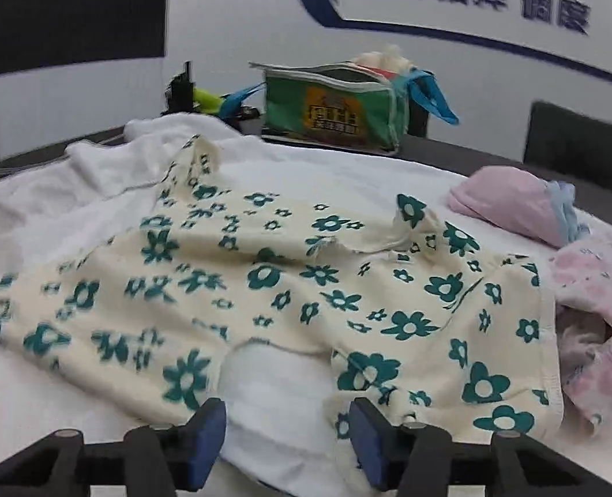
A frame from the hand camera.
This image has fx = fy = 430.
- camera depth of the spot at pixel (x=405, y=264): 29.7cm
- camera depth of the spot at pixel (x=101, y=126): 236.6cm
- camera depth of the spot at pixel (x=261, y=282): 28.2cm
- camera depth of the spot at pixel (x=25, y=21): 162.8cm
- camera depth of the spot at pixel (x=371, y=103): 76.4cm
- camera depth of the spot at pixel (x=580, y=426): 18.5cm
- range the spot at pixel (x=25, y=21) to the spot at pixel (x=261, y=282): 229.0cm
